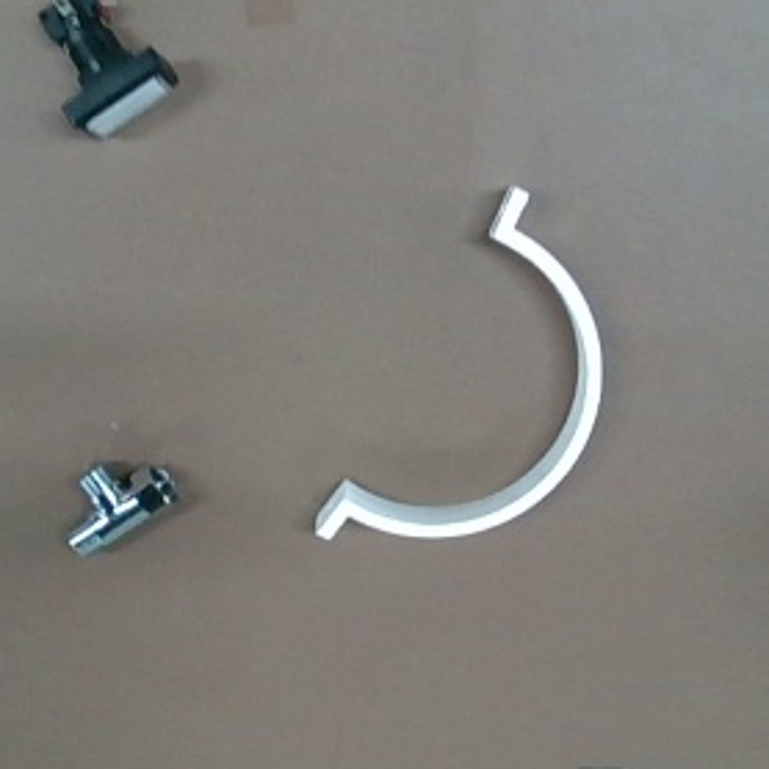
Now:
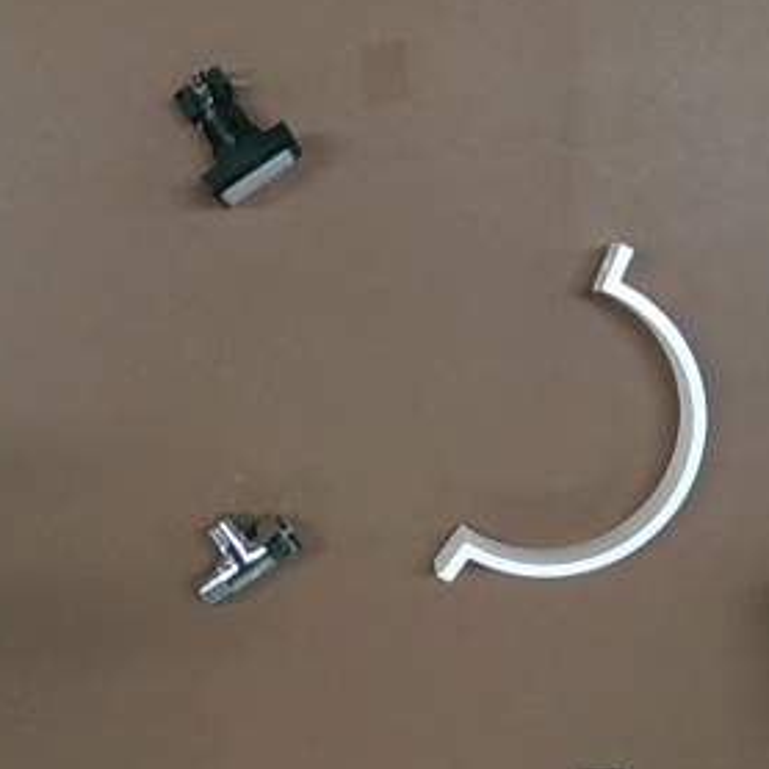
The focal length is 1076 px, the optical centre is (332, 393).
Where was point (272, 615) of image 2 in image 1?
[147, 568]
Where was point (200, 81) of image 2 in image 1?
[65, 0]
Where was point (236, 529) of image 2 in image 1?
[108, 479]
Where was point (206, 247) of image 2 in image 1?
[74, 181]
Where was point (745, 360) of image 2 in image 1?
[648, 316]
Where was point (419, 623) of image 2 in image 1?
[299, 581]
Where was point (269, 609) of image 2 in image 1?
[144, 563]
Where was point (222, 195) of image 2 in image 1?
[87, 126]
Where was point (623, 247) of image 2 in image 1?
[518, 192]
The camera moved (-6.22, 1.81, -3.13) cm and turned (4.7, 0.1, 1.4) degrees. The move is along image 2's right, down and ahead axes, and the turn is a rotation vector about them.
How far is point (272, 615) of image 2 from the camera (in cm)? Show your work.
Match in image 1: (147, 568)
Lens distortion: small
With the camera's turn undone = (147, 568) rotated by (-4.7, -0.1, -1.4) degrees = (147, 665)
Disparity in x = 147 - 272 = -125 px
Pixels from centre = 147 - 332 = -185 px
Depth = (focal length * move right - pixels from centre * move ahead) / disparity = (1076 * (-6.22) - (-185) * (-3.13)) / (-125) = (-6692.72 - 579.05) / (-125) = -7271.77 / (-125) = 58.2 cm
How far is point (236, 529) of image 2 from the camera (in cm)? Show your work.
Match in image 1: (108, 479)
Lens distortion: small
With the camera's turn undone = (108, 479) rotated by (-4.7, -0.1, -1.4) degrees = (107, 574)
Disparity in x = 107 - 236 = -129 px
Pixels from centre = 107 - 332 = -225 px
Depth = (focal length * move right - pixels from centre * move ahead) / disparity = (1076 * (-6.22) - (-225) * (-3.13)) / (-129) = (-6692.72 - 704.25) / (-129) = -7396.97 / (-129) = 57.3 cm
